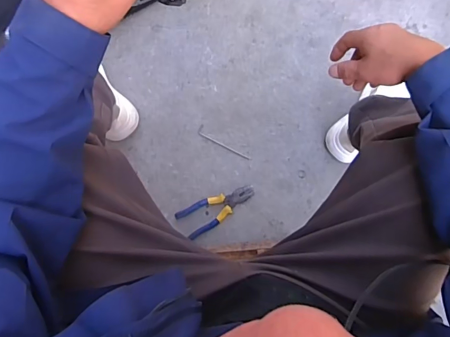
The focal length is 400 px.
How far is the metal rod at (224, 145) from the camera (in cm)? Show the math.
Edges: (199, 126), (249, 160)
Real span parallel to the image plane ≈ 14.8 cm
Span in pixels = sqrt((249 - 199)^2 + (160 - 126)^2) = 60 px
Distance = focal length * real span / span in pixels = 400 * 14.8 / 60 = 98.7 cm
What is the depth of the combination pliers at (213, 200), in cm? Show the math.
Edges: (174, 217), (253, 188)
Real span parallel to the image plane ≈ 19.9 cm
Span in pixels = sqrt((253 - 174)^2 + (217 - 188)^2) = 84 px
Distance = focal length * real span / span in pixels = 400 * 19.9 / 84 = 94.8 cm
